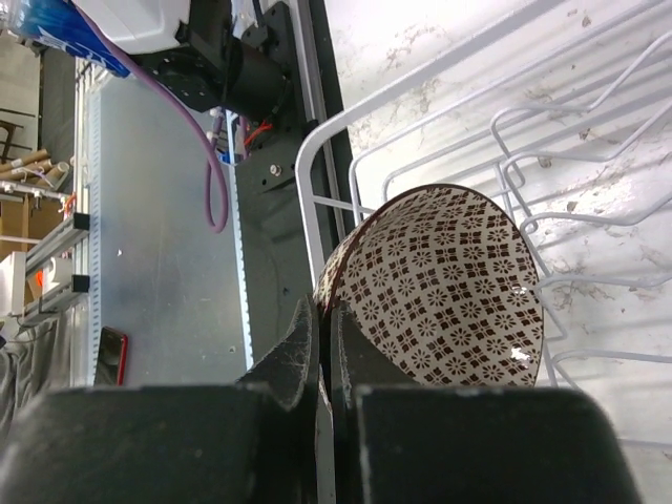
Which is at less depth: point x=549, y=149 or point x=480, y=37?
1: point x=480, y=37 2: point x=549, y=149
1
Estimate depth: point x=452, y=479.
1: 30 mm 2: 87 mm 3: 51 mm
1
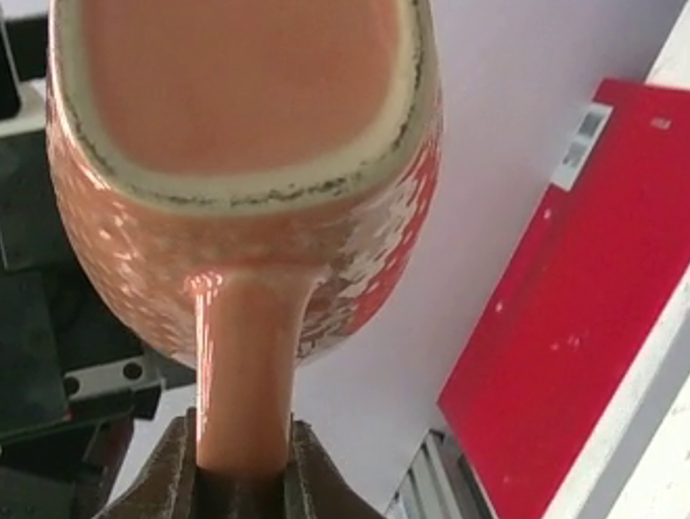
Which is at less depth: point x=76, y=490 or point x=90, y=15?
1: point x=76, y=490 2: point x=90, y=15
2
Estimate depth: point x=571, y=243.
1: 1902 mm 2: 1109 mm 3: 646 mm
3
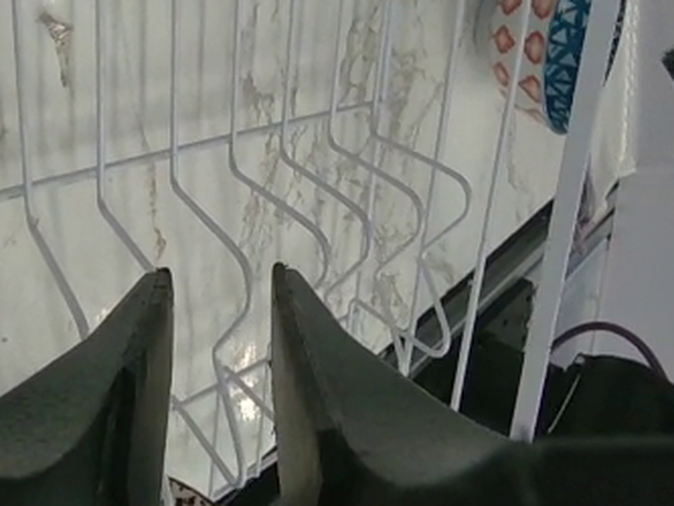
Which is at less depth: point x=146, y=215 or point x=446, y=286?
1: point x=146, y=215 2: point x=446, y=286
1
Estimate depth: point x=86, y=377.
1: 162 mm 2: 287 mm 3: 91 mm 4: 51 mm
3
